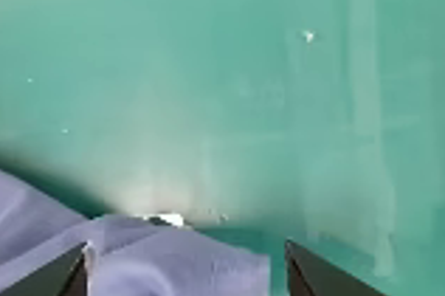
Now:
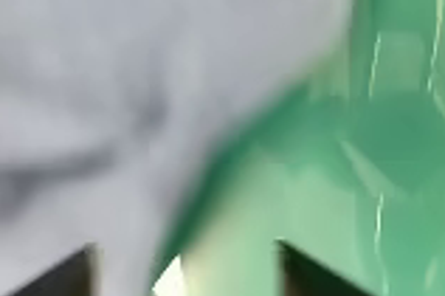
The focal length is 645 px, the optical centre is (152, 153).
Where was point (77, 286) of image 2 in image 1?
on the gripper
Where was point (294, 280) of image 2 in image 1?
on the gripper
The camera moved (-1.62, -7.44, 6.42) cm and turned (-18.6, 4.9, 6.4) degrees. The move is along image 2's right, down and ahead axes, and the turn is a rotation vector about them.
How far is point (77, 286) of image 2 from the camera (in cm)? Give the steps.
In image 1: it moves with the camera, so can't triangulate
Estimated depth ≈ 16.9 cm
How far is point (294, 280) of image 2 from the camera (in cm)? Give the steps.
In image 1: it moves with the camera, so can't triangulate
Estimated depth ≈ 17.1 cm
